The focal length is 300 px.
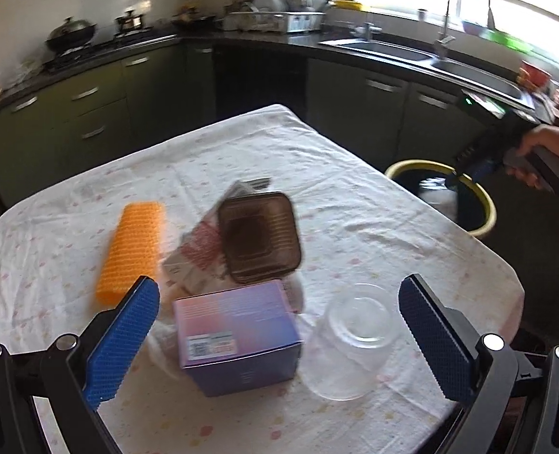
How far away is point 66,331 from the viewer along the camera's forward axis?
23.6 cm

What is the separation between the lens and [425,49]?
3.516ft

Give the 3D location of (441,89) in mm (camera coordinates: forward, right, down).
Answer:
(700, 476, -386)

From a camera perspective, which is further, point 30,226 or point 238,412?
point 30,226

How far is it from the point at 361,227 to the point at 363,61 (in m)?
0.721

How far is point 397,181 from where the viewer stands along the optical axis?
554 mm

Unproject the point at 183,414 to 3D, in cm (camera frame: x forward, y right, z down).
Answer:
(19.8, -7.6, 15.5)

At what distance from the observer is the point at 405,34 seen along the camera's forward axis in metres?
1.104

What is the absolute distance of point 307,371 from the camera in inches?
9.13

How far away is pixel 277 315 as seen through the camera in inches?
7.44

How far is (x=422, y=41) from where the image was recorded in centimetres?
107.1

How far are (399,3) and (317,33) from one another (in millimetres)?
468

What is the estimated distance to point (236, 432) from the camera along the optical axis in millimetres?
191

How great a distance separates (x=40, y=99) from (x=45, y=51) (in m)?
0.516

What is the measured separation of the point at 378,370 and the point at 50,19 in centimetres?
213.6

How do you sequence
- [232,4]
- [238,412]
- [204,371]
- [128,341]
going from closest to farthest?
[128,341]
[204,371]
[238,412]
[232,4]

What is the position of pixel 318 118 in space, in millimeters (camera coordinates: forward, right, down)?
(1088, 154, -418)

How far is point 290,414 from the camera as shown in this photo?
20.3 centimetres

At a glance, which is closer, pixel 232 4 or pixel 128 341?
pixel 128 341

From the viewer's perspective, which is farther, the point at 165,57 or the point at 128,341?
the point at 165,57

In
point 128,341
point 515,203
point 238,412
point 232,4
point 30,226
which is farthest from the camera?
point 232,4

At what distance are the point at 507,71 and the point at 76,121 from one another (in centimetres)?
204.0

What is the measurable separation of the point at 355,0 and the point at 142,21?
4.036ft
